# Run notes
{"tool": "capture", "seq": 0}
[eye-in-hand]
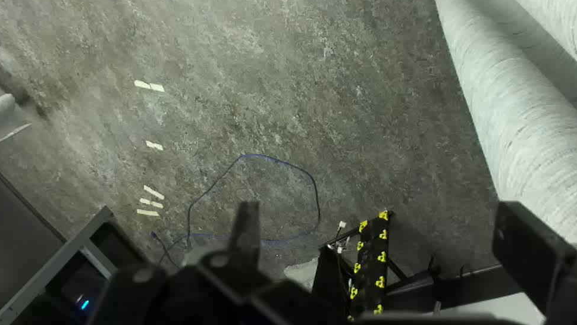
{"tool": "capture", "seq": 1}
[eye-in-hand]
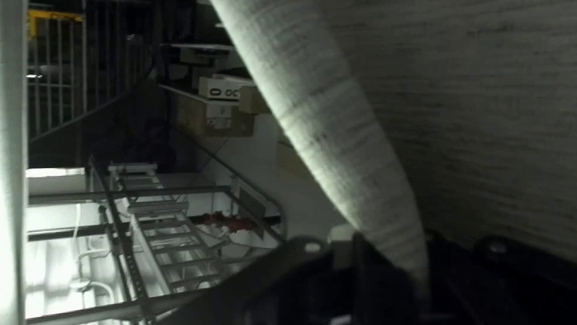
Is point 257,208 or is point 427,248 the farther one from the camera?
point 257,208
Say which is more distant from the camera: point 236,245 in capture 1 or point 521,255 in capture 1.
point 236,245 in capture 1
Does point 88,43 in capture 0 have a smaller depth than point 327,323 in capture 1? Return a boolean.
false
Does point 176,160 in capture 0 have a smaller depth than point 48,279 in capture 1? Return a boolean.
true
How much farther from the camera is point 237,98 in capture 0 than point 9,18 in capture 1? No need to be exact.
0.5 m
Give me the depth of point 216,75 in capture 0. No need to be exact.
1.5 m
